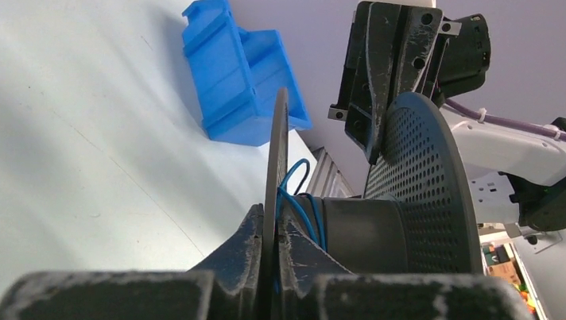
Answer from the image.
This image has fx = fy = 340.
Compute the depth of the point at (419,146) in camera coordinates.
15.4 cm
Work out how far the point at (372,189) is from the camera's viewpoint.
22.6 cm
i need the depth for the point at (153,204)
41.0 cm
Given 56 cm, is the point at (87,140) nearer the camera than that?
yes
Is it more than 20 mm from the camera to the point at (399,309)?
yes
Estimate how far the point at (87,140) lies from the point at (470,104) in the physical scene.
71.4 cm
